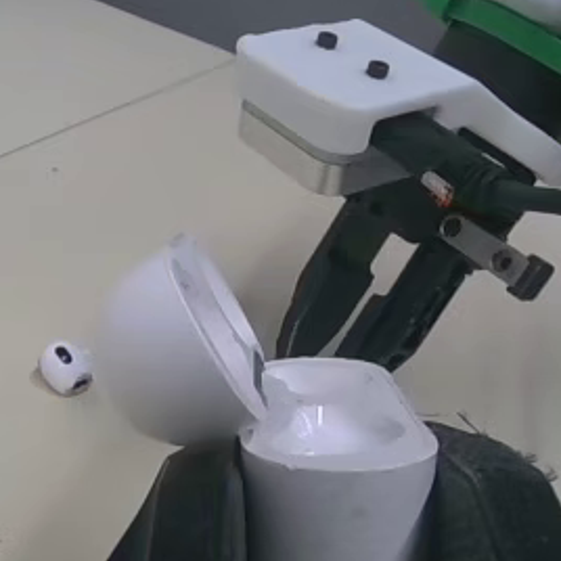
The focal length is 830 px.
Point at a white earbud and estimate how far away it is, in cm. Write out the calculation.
Location: (65, 365)
Edge pixels: (43, 358), (90, 381)
Size in pixels = sqrt((90 - 43)^2 + (381 - 358)^2) = 52 px
Physical size: about 1.7 cm
Distance = focal length * physical size / size in pixels = 830 * 1.7 / 52 = 27.1 cm
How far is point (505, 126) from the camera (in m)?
0.22
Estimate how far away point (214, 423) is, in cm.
8.7
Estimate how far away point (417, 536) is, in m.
0.08
